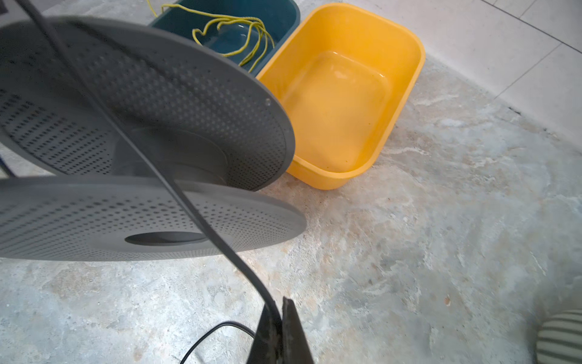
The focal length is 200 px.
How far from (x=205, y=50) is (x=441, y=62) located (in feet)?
1.502

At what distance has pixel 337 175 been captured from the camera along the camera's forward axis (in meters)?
0.206

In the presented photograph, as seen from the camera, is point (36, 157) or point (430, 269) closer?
point (36, 157)

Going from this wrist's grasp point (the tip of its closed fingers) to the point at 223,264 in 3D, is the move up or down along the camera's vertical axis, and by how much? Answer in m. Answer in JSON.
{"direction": "down", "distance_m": 0.025}

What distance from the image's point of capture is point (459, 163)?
0.946 feet

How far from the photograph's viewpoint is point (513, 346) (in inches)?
8.64

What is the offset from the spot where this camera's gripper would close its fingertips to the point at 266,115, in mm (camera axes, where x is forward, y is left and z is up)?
(33, 7, 97)

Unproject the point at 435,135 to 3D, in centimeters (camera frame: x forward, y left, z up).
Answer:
(30.3, -23.1, 8.4)

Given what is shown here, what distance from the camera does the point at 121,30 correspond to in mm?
78

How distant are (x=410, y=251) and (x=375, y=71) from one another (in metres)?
0.262

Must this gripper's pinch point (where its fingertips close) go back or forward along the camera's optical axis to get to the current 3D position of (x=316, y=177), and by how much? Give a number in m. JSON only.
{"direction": "forward", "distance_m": 0.130}

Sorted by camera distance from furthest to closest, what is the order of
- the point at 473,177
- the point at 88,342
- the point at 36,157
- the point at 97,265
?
the point at 473,177
the point at 97,265
the point at 88,342
the point at 36,157

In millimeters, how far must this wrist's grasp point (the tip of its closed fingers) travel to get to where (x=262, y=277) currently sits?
149

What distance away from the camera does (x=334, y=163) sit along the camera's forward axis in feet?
0.923

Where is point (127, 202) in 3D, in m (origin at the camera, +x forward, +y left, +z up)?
(0.079, 0.059, -0.002)

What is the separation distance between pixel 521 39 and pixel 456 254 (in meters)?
0.306

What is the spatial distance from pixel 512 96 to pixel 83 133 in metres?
0.549

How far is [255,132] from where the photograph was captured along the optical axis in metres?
0.139

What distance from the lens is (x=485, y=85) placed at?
1.147 feet

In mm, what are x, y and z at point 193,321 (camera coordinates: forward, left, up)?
(222, 94, -127)

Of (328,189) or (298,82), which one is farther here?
(298,82)

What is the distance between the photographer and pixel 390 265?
0.800 feet

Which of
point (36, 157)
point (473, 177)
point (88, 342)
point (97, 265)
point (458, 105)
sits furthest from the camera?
point (458, 105)

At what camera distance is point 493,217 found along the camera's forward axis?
0.868 ft

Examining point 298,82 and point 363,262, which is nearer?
point 363,262

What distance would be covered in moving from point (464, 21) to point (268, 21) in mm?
307

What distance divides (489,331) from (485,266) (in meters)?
0.066
